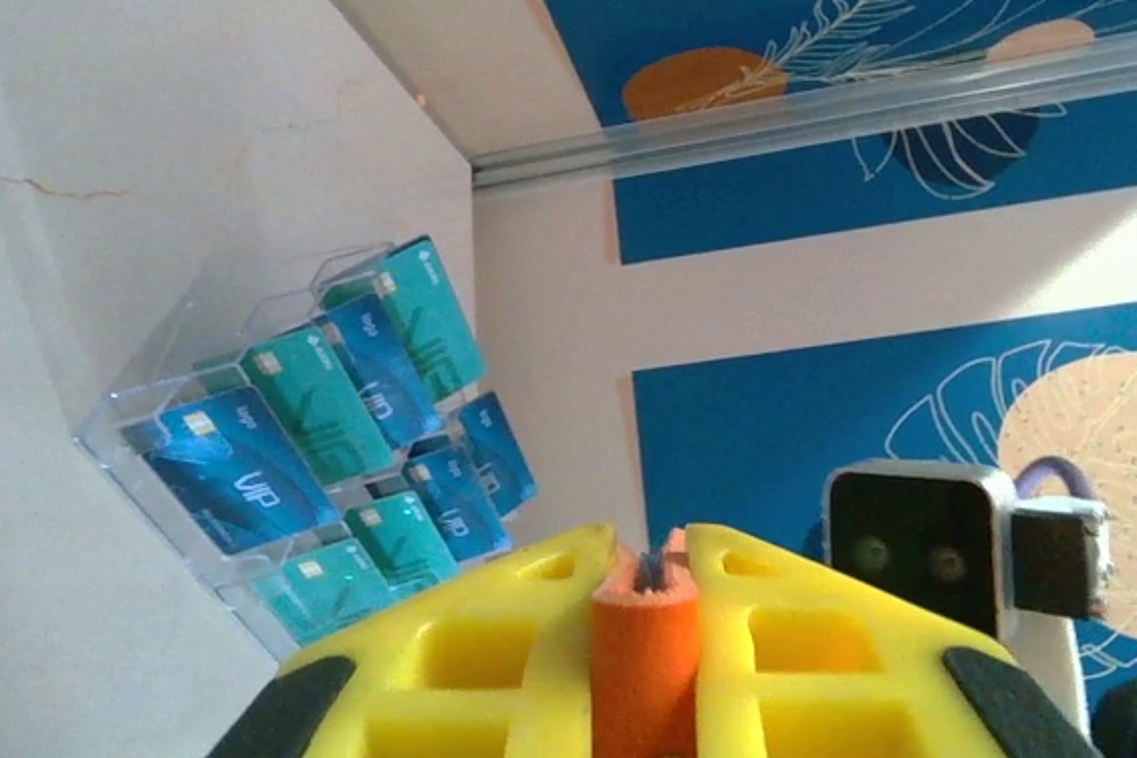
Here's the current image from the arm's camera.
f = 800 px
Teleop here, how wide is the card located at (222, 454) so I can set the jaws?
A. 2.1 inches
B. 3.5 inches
A.
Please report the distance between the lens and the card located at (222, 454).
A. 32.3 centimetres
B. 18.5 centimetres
A.
